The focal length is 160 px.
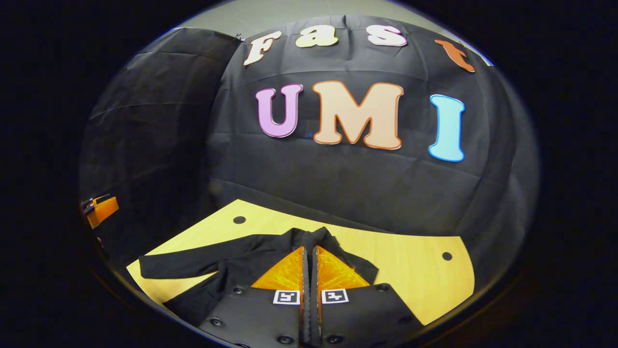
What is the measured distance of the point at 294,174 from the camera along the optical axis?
76.3 cm

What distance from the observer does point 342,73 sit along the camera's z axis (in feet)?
1.554

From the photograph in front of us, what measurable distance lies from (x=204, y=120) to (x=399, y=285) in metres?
1.318

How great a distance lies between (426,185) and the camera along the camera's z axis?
494 millimetres

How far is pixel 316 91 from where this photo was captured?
0.547 metres

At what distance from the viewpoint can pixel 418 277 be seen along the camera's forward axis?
0.322 meters

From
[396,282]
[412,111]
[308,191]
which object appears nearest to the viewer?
[396,282]

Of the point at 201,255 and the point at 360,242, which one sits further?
the point at 360,242

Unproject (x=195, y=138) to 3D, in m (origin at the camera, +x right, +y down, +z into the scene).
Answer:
(-0.707, -0.368, 0.790)

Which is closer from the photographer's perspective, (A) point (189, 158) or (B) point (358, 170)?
(B) point (358, 170)

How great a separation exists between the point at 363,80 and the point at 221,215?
877mm

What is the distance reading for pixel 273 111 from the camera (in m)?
0.681

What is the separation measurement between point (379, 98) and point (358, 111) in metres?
0.105

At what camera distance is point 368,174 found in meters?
0.600

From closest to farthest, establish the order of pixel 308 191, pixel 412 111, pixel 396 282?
pixel 396 282 < pixel 412 111 < pixel 308 191

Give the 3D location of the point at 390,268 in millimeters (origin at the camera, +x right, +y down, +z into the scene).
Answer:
(261, 276, 384)

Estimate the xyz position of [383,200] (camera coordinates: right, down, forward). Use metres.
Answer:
(0.319, 0.051, 0.604)

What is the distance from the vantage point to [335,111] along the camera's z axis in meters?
0.554

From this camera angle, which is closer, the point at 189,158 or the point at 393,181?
the point at 393,181

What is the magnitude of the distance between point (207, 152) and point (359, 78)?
105.6 centimetres

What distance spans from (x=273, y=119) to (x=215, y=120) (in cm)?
48.6

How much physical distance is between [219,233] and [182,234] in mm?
173

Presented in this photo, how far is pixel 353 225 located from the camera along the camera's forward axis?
2.334 feet
